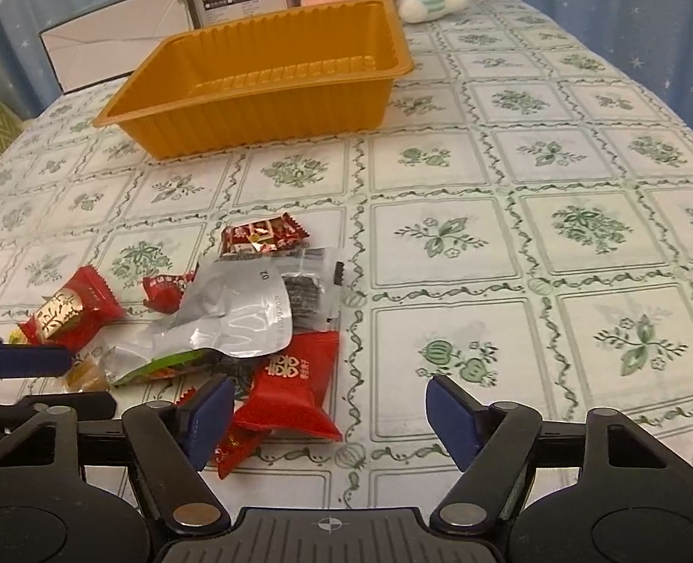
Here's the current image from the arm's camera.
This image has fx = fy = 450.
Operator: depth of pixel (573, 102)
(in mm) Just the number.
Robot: 365
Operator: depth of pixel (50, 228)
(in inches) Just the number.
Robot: 13.7
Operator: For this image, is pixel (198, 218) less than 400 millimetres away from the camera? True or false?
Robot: true
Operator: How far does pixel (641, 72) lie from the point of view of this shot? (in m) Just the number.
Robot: 0.699
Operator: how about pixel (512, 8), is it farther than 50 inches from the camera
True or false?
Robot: false
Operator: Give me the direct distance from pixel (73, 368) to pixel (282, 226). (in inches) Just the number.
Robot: 6.0
